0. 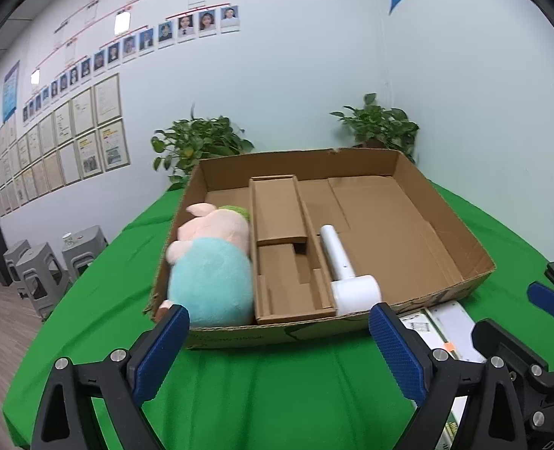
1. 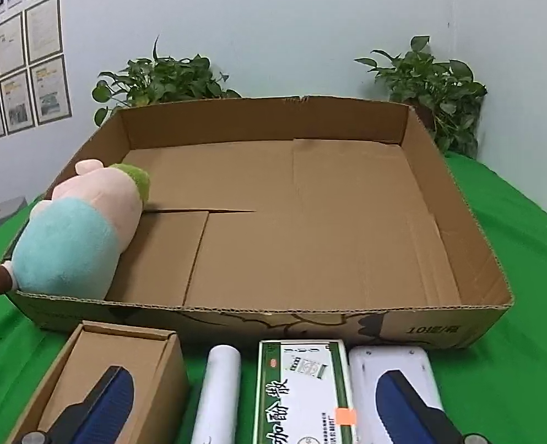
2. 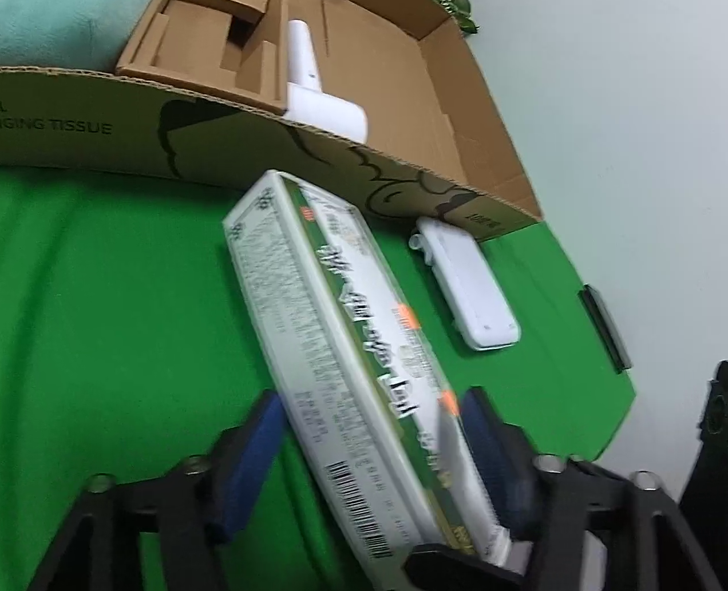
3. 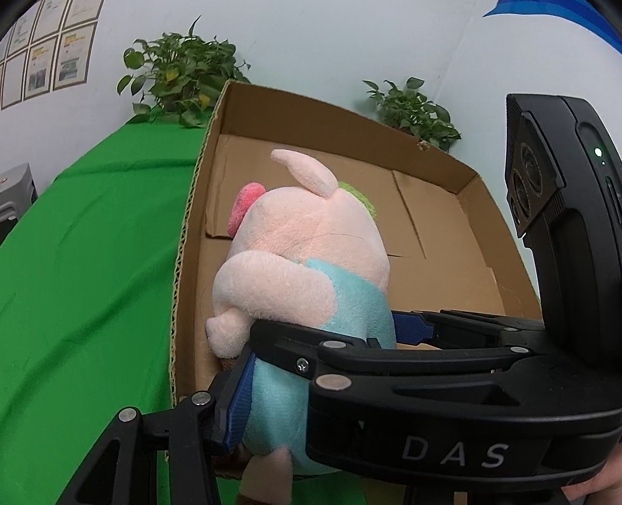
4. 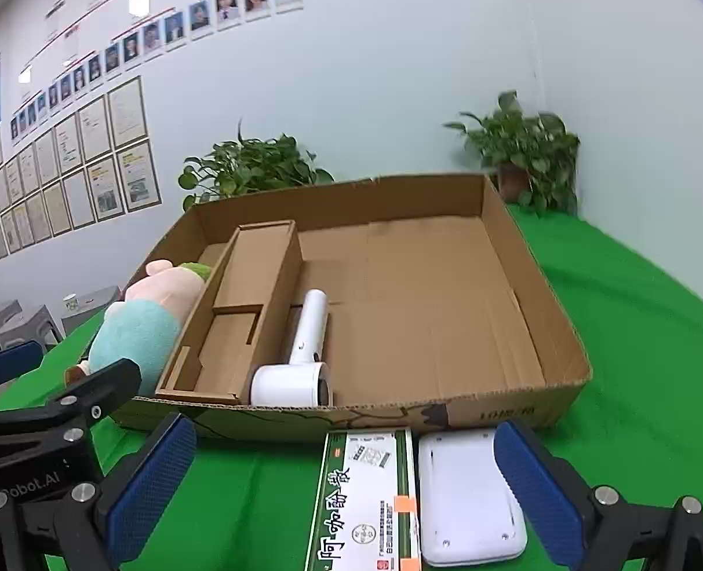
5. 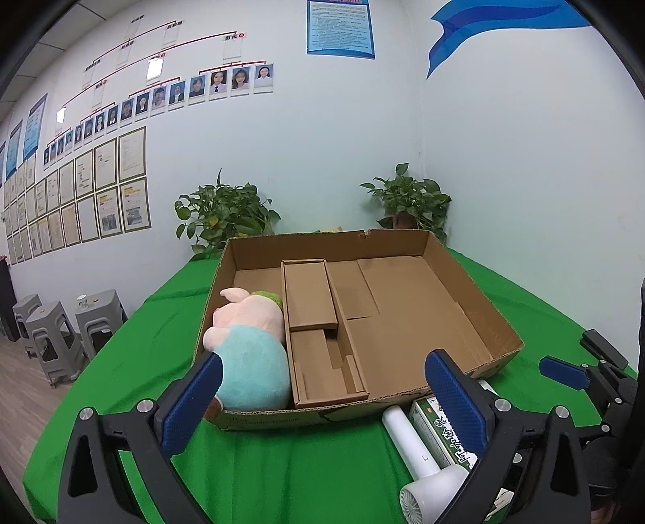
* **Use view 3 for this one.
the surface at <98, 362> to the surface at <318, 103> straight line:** 38 cm
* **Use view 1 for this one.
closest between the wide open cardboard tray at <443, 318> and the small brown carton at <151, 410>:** the small brown carton
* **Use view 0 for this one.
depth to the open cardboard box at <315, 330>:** 23 cm
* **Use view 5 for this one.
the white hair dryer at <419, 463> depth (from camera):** 18 cm
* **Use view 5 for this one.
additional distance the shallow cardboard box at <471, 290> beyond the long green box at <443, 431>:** 19 cm
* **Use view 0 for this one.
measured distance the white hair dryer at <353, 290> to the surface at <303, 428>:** 16 cm
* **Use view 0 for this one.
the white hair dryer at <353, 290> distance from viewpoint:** 24 cm
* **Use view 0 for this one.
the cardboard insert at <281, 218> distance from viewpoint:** 35 cm
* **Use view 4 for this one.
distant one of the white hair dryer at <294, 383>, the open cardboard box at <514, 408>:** the white hair dryer
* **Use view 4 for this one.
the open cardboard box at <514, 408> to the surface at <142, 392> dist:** 29 cm
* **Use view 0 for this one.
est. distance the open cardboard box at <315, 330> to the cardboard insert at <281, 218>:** 17 cm
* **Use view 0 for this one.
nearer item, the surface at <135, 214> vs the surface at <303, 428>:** the surface at <303, 428>
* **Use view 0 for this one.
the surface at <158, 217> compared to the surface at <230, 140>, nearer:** the surface at <158, 217>
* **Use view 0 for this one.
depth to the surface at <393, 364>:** 8 cm
